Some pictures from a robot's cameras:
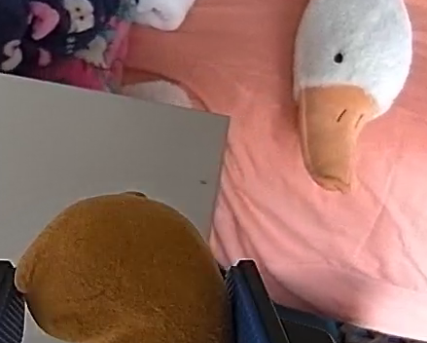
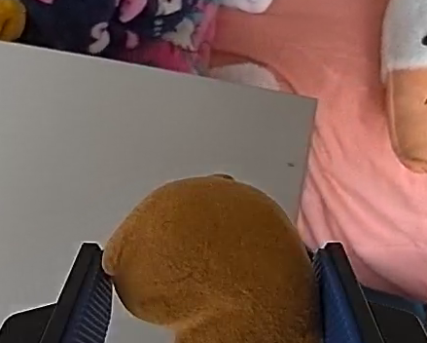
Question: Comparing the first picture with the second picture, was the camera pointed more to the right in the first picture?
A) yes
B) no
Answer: A)

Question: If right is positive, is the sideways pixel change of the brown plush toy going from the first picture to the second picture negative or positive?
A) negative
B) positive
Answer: B)

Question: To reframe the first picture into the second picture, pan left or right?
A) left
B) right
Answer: A)

